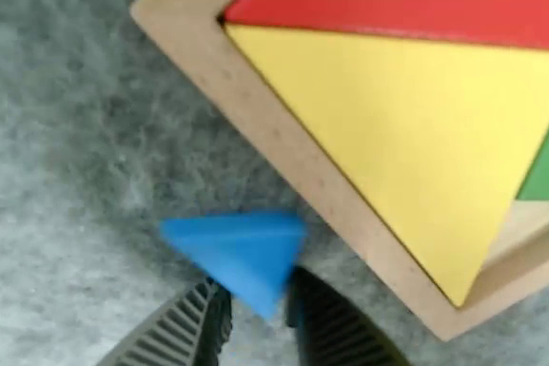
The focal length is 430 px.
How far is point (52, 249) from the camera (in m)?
0.125
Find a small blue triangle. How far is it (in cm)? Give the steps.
Pixel: (236, 252)
Endpoints: (211, 277), (264, 211)
Size in the image = sqrt((264 - 211)^2 + (277 - 211)^2) = 85 px
True size: about 2.4 cm
Depth = focal length * true size / size in the image = 430 * 2.4 / 85 = 12.1 cm
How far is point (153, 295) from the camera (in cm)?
13.7
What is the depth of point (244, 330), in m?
0.146
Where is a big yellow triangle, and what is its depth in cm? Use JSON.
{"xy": [405, 127], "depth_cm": 10.2}
